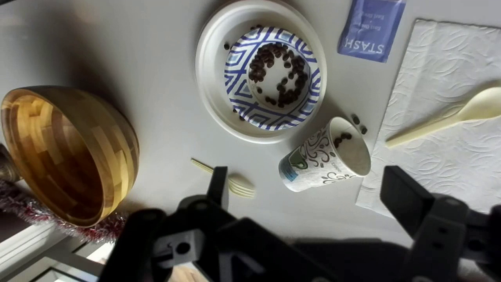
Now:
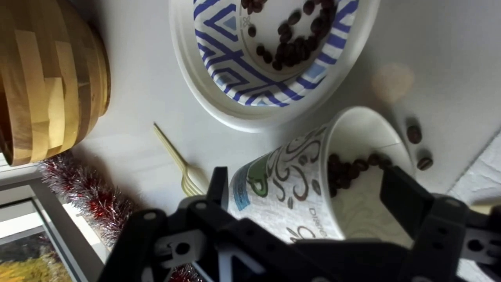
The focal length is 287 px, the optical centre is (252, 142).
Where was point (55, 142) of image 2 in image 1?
[123, 195]
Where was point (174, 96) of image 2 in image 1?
[207, 137]
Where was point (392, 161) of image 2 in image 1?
[351, 134]
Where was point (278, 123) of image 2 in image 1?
[292, 134]
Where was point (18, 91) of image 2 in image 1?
[105, 168]
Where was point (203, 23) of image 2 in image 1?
[234, 94]
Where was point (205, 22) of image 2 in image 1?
[235, 94]
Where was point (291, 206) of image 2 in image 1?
[322, 166]
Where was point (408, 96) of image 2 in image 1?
[349, 106]
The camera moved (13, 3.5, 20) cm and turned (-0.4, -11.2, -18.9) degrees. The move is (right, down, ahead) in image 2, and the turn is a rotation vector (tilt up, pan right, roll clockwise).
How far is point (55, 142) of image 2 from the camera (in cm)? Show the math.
Same point in image 1: (123, 195)
Lens distortion: small
Without the rotation = (123, 195) rotated by (0.4, 11.2, 18.9) degrees = (176, 157)
Shift in x = 176 - 55 = 121 px
Pixels from centre = 176 - 252 = -76 px
Depth = (focal length · move right - pixels from centre · move ahead) / shift = (287 · 13 - (-76) · 20) / 121 = (3731 - (-1520)) / 121 = 5251 / 121 = 43.4 cm
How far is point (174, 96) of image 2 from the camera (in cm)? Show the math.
Same point in image 1: (207, 137)
Lens distortion: small
Without the rotation = (207, 137) rotated by (0.4, 11.2, 18.9) degrees = (267, 130)
Shift in x = 267 - 174 = 93 px
Pixels from centre = 267 - 252 = 15 px
Depth = (focal length · move right - pixels from centre · move ahead) / shift = (287 · 13 - 15 · 20) / 93 = (3731 - 300) / 93 = 3431 / 93 = 36.9 cm
